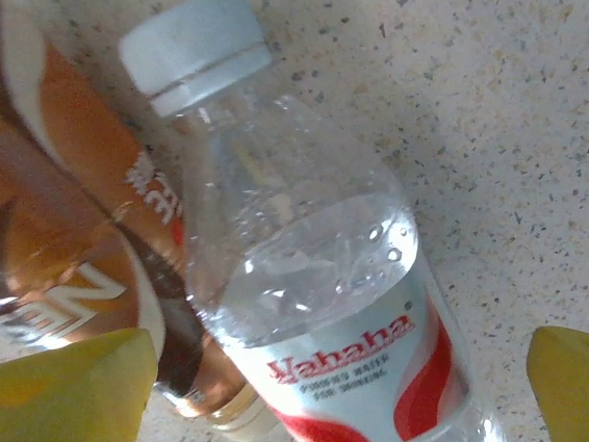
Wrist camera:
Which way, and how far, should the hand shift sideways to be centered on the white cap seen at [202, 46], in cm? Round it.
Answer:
left: 3 cm
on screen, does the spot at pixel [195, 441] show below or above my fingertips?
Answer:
below
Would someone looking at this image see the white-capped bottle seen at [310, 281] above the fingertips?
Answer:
yes
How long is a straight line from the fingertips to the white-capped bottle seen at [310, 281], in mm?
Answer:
~17 mm
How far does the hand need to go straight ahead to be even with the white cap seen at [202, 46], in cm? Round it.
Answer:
~2 cm
